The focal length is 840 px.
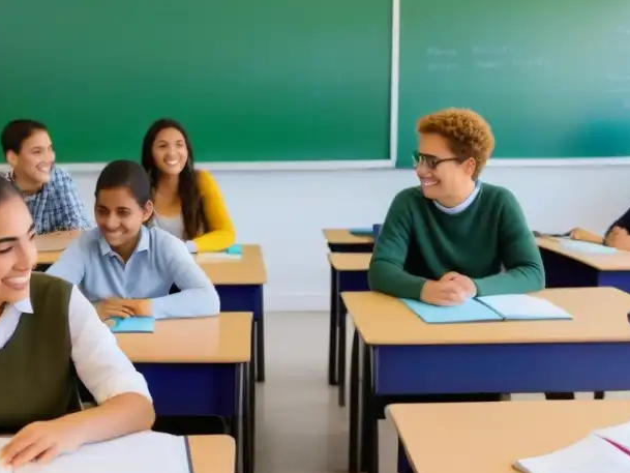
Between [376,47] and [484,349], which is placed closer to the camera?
[484,349]

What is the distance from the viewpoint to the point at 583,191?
531 cm

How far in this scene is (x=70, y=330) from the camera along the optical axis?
61.7 inches

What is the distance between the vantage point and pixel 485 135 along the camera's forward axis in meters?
2.67

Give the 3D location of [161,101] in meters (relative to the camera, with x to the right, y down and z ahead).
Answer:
(-0.92, -0.80, 5.00)

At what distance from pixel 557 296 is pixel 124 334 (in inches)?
51.7

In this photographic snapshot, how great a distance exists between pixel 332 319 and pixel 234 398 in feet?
6.28

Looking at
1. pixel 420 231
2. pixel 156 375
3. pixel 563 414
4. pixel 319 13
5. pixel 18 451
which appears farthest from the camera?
pixel 319 13

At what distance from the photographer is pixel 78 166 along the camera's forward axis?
4.99 m

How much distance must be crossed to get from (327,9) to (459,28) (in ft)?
2.59

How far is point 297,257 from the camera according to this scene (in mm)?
5271

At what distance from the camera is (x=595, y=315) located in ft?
7.81

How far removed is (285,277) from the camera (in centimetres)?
530

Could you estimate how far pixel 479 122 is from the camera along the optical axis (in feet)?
8.79

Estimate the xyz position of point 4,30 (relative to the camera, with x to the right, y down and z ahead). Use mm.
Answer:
(-1820, -1208, 4842)

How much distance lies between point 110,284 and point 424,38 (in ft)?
10.3

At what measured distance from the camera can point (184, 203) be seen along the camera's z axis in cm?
370

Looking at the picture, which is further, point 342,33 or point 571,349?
point 342,33

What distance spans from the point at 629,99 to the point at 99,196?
3.80m

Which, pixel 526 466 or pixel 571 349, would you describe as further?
pixel 571 349

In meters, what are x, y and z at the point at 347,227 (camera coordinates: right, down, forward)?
(0.20, -0.06, 5.29)

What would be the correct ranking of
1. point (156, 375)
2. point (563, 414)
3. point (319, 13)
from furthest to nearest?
point (319, 13), point (156, 375), point (563, 414)

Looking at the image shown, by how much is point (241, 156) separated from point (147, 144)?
4.47 feet
